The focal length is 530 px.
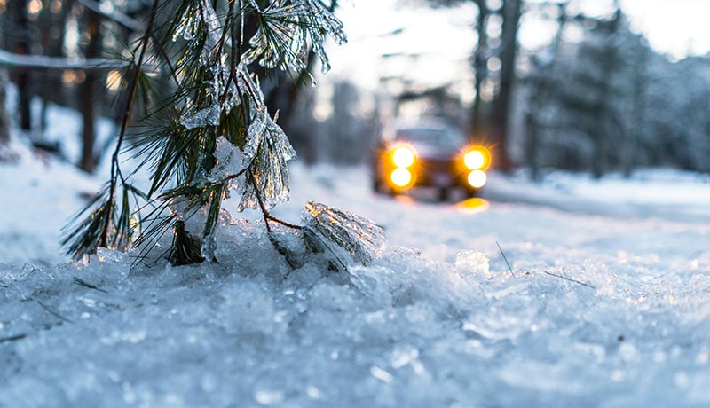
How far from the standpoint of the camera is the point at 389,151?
8578mm

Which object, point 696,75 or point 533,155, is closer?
point 533,155

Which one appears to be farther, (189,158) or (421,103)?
(421,103)

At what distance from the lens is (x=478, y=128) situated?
50.7ft

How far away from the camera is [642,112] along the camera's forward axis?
2625 centimetres

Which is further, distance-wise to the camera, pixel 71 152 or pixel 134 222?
pixel 71 152

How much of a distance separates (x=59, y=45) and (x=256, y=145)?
9745 mm

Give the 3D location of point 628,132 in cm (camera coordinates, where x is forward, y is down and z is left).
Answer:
(2312, -310, -1189)

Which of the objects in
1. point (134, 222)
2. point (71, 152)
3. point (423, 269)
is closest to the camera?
point (423, 269)

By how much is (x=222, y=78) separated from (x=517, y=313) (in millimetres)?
1165

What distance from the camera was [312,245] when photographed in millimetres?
1693

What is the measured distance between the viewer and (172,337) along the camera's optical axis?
1.16 m

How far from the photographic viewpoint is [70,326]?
1252mm

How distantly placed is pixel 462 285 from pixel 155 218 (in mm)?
978

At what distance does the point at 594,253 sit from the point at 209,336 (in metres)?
2.34

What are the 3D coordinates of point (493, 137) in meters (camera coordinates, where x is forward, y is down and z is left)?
(15.70, -1.95, -4.10)

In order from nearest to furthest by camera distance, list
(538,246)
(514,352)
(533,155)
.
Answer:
(514,352) < (538,246) < (533,155)

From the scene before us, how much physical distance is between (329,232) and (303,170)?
16.4 m

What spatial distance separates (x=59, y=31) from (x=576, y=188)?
12343mm

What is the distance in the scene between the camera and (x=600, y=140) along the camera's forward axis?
20.1 m

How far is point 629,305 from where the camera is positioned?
1329 millimetres

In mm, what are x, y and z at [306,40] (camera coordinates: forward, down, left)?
(1737, -534, 158)

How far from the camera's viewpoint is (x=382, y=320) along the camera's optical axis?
125cm
